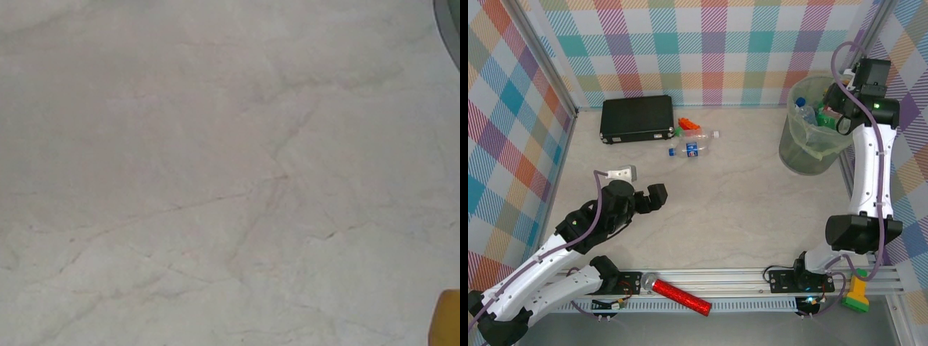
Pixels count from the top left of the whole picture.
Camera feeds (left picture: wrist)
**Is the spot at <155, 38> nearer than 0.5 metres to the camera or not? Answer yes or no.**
Yes

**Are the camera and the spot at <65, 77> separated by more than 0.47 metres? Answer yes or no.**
No

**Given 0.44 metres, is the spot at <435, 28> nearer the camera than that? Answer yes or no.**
No

